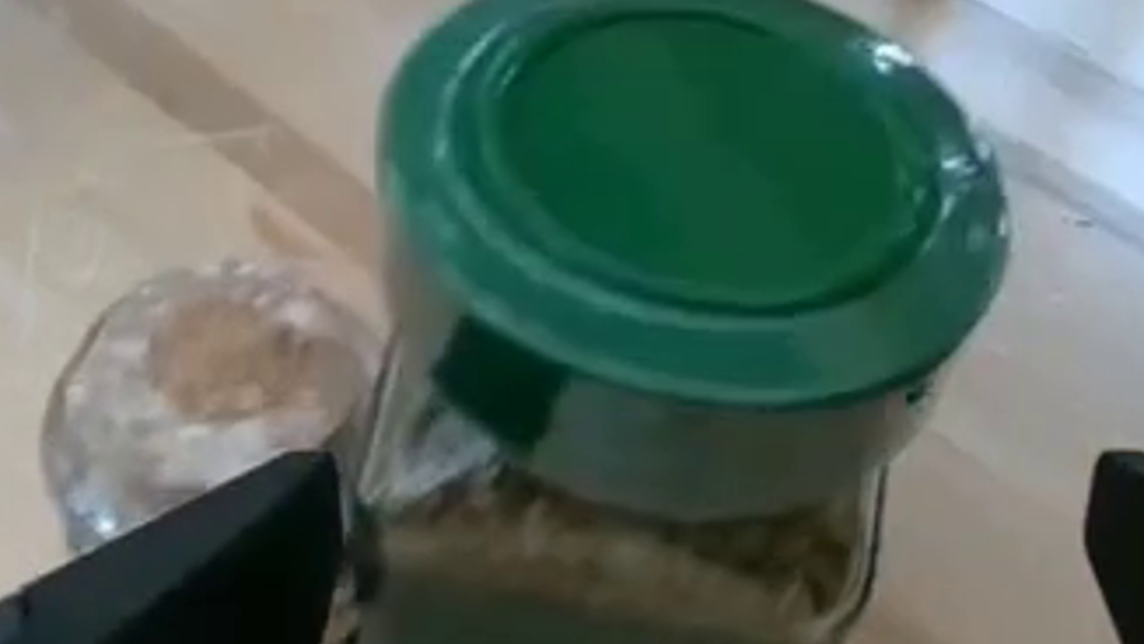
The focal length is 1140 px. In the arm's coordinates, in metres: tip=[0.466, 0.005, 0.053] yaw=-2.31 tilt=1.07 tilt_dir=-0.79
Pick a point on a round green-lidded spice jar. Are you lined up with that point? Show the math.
Round green-lidded spice jar: pixel (680, 393)
Where the gripper would land if it went straight down: (727, 513)
Gap right in the image ≈ -0.010 m
Gap up in the image ≈ -0.017 m (as if seen from straight overhead; perspective puts the point's pixel above the landing spot)
Image right, in the arm's axes = (cos(yaw), sin(yaw)) = (cos(-2.31), sin(-2.31)) = (-0.674, -0.739)
Image up, in the arm's axes = (-sin(yaw), cos(yaw)) = (0.739, -0.674)
Move = gap right * image right + gap up * image up = -0.010 * (-0.674, -0.739) + (-0.017) * (0.739, -0.674) = (-0.006, 0.019) m
Target = tip + move = (0.466, 0.005) + (-0.006, 0.019) = (0.460, 0.024) m
Length of the move = sqrt((-0.006)^2 + 0.019^2) = 0.01992 m
Lined up (within 0.02 m)? 0.01992 < 0.02, so yes
